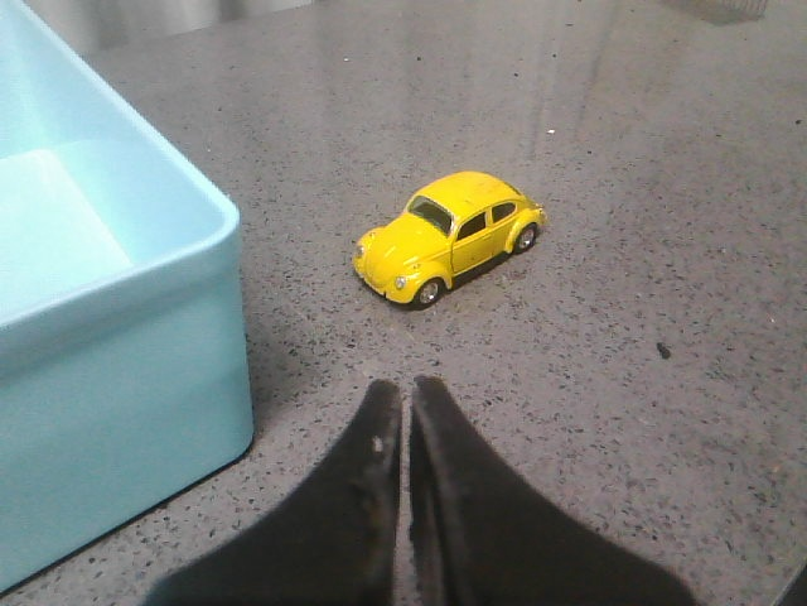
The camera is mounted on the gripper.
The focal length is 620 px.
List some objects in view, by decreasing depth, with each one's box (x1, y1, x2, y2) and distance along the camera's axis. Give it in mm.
1. yellow toy car: [353, 172, 547, 307]; 296 mm
2. light blue plastic bin: [0, 0, 252, 591]; 174 mm

